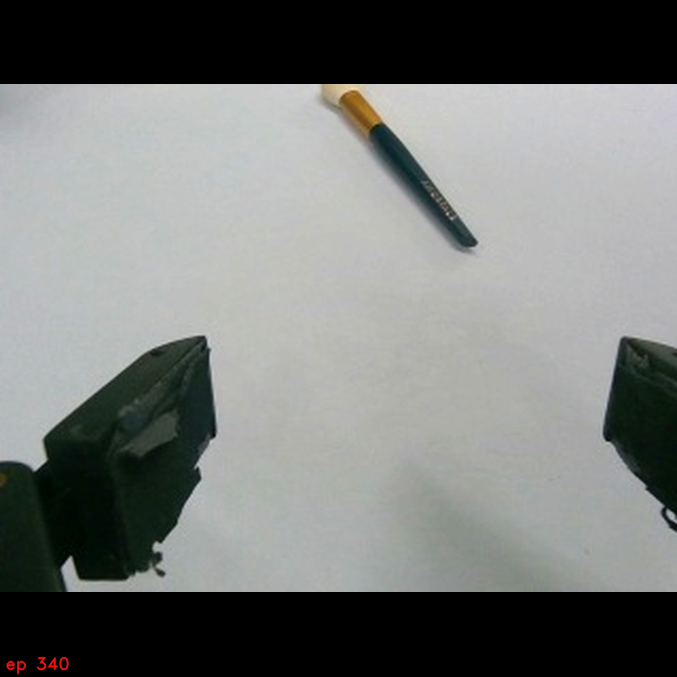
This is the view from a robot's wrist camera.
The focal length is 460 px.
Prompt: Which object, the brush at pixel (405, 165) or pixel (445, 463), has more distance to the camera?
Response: The brush at pixel (405, 165) is more distant.

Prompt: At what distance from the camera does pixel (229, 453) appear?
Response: Pixel (229, 453) sits about 15.9 cm away.

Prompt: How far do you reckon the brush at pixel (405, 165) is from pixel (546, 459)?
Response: I get 16.1 cm.

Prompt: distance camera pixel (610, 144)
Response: I'd estimate 25.0 cm.

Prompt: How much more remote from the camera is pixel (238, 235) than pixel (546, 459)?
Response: Roughly 8.4 cm farther from the camera.

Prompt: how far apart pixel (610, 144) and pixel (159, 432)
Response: My estimate is 28.2 cm.

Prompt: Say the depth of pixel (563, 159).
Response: Estimated at 24.5 cm.

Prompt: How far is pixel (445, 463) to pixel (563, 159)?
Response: It's about 19.2 cm.

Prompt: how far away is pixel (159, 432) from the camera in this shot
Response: About 7.4 cm.

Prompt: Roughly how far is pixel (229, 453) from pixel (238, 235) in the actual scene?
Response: I get 11.5 cm.

